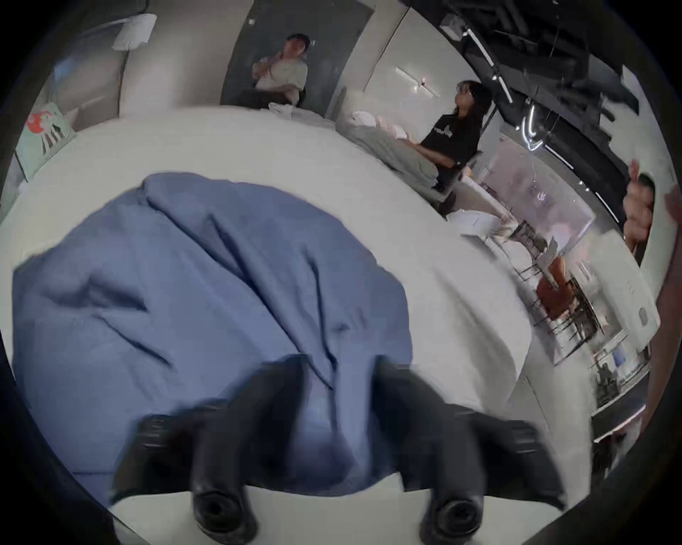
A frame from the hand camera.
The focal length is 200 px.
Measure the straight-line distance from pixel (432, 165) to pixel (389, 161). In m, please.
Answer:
About 0.26 m
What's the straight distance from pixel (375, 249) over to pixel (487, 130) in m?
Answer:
About 6.25 m
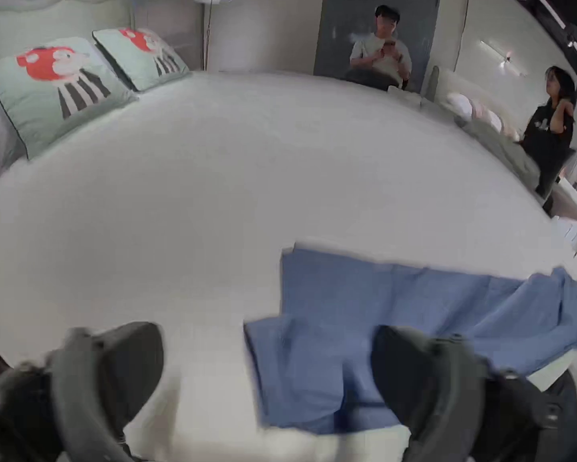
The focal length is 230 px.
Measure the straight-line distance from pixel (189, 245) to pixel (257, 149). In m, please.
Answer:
About 0.21 m
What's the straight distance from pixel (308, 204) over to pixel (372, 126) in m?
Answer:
About 0.41 m
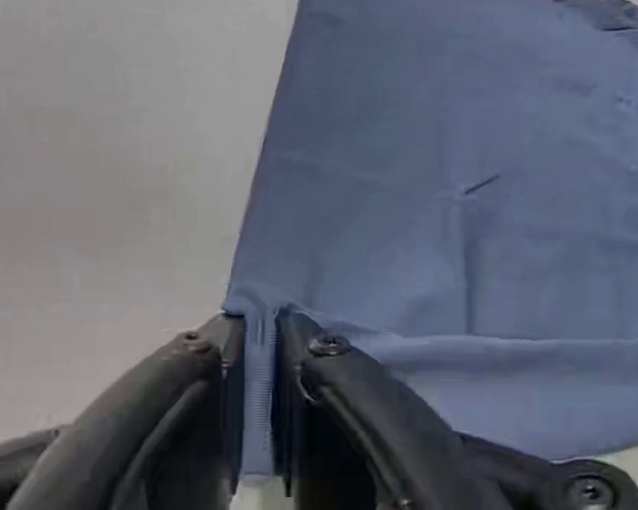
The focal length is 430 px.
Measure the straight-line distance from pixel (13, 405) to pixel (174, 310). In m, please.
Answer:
About 0.07 m
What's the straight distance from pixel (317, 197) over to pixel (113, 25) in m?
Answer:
About 0.18 m
